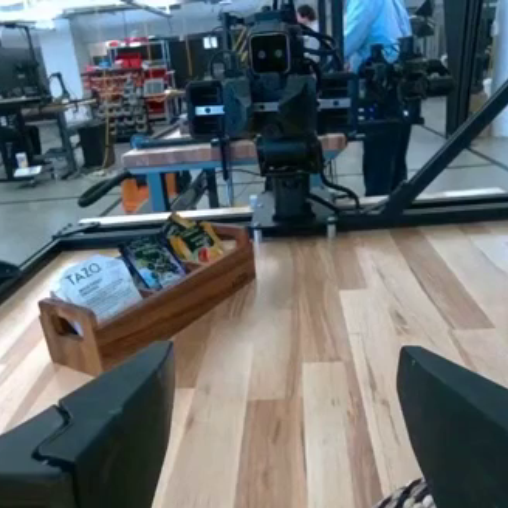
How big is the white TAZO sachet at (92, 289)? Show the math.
Real size ≈ 6.2 cm
Opposite edges: (70, 301), (128, 272)
Size in pixels = √((128 − 70)² + (301 − 272)²) = 65 px
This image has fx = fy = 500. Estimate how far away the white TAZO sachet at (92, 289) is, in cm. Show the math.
Distance = focal length × real size / size in pixels = 500 × 6.2 / 65 = 47.7 cm
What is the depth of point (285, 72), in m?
0.555
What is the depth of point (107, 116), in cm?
435.6
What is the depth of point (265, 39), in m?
0.546
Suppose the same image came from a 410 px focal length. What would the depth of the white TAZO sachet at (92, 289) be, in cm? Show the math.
Distance = focal length × real size / size in pixels = 410 × 6.2 / 65 = 39.1 cm
